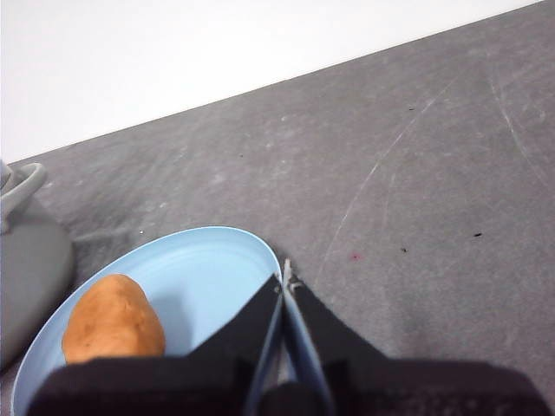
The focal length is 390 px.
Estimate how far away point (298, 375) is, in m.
0.101
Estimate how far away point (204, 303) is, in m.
0.309
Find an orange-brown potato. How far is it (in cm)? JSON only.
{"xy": [114, 322], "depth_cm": 24.5}
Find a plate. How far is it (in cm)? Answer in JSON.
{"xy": [197, 275], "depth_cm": 33.9}
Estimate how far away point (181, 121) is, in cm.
73.4
